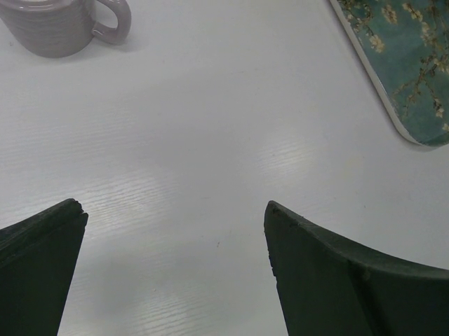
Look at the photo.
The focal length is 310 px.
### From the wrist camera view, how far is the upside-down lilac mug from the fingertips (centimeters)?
22.7

